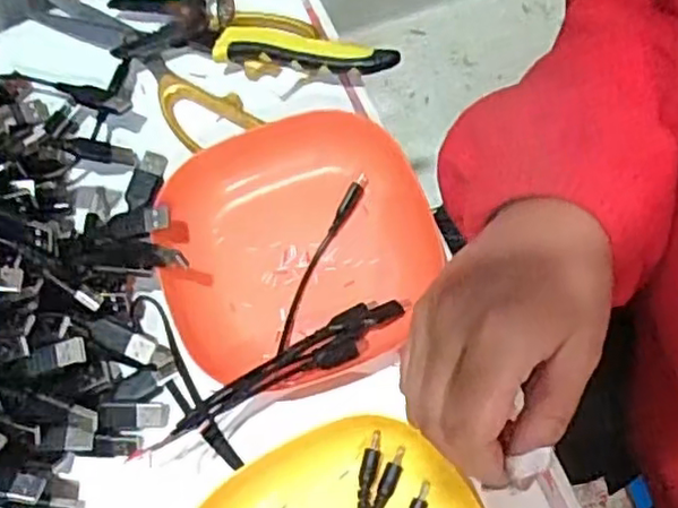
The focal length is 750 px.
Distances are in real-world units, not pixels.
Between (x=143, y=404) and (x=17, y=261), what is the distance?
92 millimetres

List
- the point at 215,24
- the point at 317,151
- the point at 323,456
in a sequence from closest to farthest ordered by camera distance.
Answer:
the point at 323,456, the point at 317,151, the point at 215,24

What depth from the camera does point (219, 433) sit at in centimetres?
38.8

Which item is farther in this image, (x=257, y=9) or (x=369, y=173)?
(x=257, y=9)

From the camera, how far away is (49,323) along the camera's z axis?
37.3 cm

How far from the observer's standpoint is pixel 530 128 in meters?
0.33

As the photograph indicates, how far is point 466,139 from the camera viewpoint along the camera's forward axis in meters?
0.34

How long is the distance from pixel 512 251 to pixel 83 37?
11.95 inches

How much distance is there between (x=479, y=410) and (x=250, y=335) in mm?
163

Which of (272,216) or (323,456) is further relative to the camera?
(272,216)

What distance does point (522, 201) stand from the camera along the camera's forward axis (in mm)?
326

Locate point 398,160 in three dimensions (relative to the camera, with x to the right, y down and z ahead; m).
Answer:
(0.033, -0.051, 0.406)

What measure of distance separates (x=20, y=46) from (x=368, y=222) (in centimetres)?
23.4

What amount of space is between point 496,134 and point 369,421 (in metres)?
0.15

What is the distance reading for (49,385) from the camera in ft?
1.25

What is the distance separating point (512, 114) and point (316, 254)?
0.433 feet

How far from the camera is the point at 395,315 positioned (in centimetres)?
39.1

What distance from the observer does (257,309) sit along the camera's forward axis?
0.41 meters

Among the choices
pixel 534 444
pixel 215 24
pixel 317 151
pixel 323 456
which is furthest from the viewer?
pixel 215 24

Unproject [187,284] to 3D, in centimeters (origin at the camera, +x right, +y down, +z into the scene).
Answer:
(-8.0, 1.7, 40.7)

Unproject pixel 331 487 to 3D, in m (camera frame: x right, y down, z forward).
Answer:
(-0.004, 0.118, 0.376)

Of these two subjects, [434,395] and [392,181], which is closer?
[434,395]

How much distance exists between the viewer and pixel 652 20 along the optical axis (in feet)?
1.11
